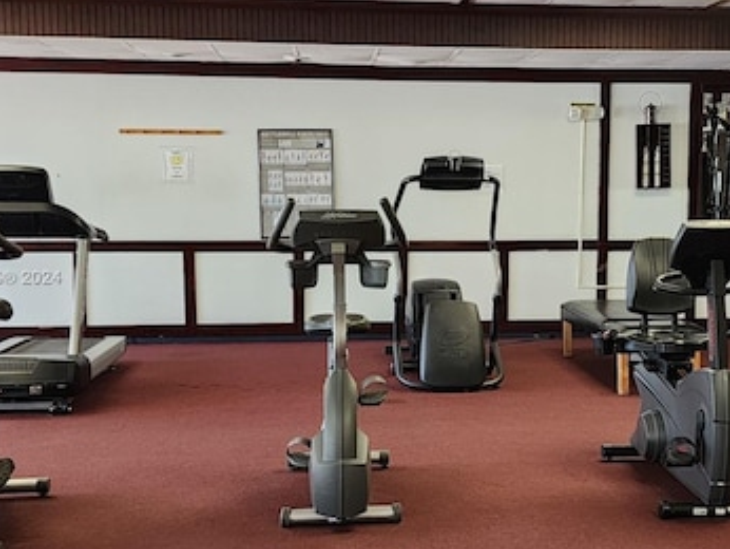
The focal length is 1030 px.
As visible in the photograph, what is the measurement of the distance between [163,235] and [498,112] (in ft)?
9.89

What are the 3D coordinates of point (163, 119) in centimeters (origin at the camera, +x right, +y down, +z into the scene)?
(-165, -128, 873)

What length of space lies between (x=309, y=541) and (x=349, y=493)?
245mm

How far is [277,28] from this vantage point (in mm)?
7310

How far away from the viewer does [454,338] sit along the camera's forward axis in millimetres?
6559

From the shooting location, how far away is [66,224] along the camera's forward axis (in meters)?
6.41

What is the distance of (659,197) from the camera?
29.1 ft

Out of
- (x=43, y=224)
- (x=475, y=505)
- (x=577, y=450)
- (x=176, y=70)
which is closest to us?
(x=475, y=505)

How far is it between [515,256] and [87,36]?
3863 mm

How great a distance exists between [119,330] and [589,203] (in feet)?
13.6

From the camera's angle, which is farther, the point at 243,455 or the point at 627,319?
the point at 627,319

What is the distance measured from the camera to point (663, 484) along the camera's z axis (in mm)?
4614

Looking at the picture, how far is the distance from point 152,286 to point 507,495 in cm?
501

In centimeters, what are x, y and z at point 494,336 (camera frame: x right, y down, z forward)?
(88, 42, 690)

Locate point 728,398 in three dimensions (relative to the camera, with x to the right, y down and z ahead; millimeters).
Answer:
(1484, 504, 4078)

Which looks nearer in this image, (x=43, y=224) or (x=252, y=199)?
(x=43, y=224)

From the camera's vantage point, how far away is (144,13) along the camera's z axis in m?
7.21

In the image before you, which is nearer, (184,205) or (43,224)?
(43,224)

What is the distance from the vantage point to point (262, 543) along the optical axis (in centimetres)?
407

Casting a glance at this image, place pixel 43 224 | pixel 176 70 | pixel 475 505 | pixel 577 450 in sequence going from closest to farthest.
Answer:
pixel 475 505 → pixel 577 450 → pixel 43 224 → pixel 176 70

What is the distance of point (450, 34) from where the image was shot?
7377 mm

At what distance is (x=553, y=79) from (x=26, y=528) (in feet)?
19.5

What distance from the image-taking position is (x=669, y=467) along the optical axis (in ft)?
14.6
